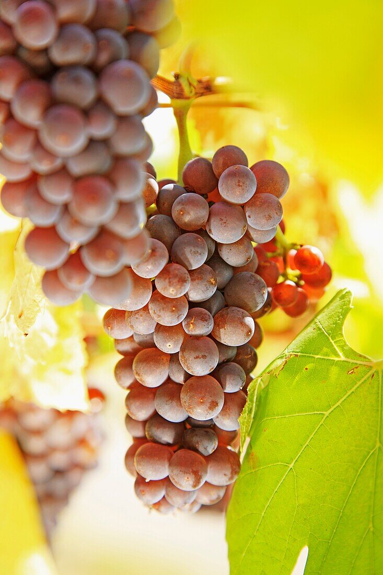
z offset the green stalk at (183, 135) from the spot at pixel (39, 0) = 8.7 cm
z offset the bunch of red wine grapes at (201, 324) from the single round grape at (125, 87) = 5.5 cm
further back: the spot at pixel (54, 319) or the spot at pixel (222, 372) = the spot at pixel (54, 319)
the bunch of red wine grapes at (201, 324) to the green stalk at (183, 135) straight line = 8.0 cm
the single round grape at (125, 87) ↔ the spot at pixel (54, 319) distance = 14.3 cm
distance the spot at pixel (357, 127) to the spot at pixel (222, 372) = 10.7 cm
